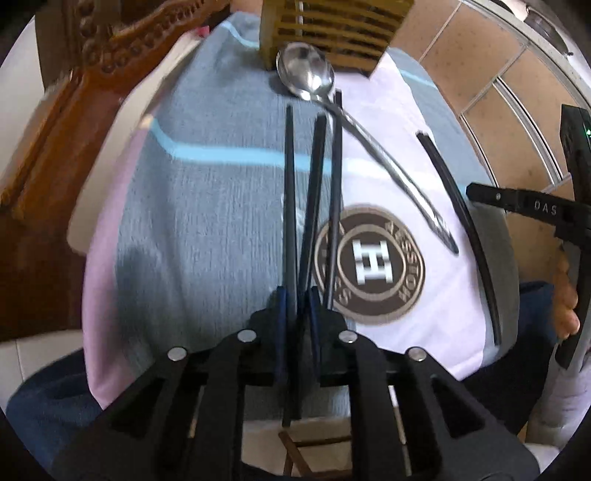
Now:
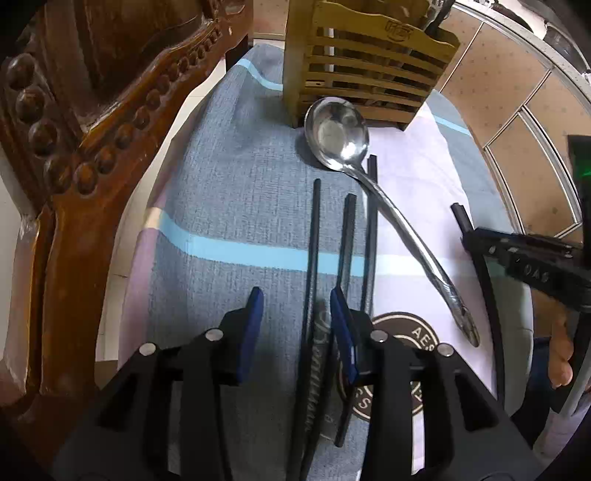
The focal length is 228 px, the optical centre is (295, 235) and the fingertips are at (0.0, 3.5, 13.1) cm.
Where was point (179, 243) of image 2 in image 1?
[165, 146]
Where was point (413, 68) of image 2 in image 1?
[374, 22]
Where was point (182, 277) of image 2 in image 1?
[165, 169]
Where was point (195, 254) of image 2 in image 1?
[179, 155]
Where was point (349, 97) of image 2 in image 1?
[317, 45]
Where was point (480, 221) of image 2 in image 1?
[446, 150]
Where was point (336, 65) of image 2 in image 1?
[305, 17]
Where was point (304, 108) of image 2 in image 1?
[276, 51]
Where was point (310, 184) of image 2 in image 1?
[283, 109]
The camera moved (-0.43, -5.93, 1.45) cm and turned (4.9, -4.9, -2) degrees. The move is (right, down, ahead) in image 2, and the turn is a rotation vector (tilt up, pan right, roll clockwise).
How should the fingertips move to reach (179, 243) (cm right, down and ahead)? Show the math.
Same point in image 1: (165, 146)
Lens distortion: too large to triangulate
Depth ≈ 13.3 cm
Right of the camera ≈ -7.5 cm
Down from the camera ≈ 0.5 cm
Offset = (right, down, depth) - fingertips = (-7.5, 0.5, 13.3) - (0.0, 3.5, 13.1) = (-7.5, -3.0, 0.2) cm
Would the fingertips close on that exact spot? no
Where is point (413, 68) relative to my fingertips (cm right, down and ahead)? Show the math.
Same point in image 1: (374, 22)
Lens distortion: large, but it mostly cancels out here
Without the rotation = (374, 22) rotated by (-4.9, 4.9, 2) degrees = (397, 53)
Parallax in x = 397 - 413 = -16 px
Pixels from centre = 397 - 295 = 102 px
Depth = (focal length · move right - pixels from centre · move ahead) / parallax = (228 · (-0.43) - 102 · 1.45) / (-16) = (-98.04 - 147.9) / (-16) = -245.94 / (-16) = 15.4 cm
Right of the camera ≈ 11.4 cm
Down from the camera ≈ -16.2 cm
Offset = (right, down, depth) - fingertips = (11.4, -16.2, 15.4) - (0.0, 3.5, 13.1) = (11.4, -19.7, 2.3) cm
Would the fingertips close on that exact spot? no
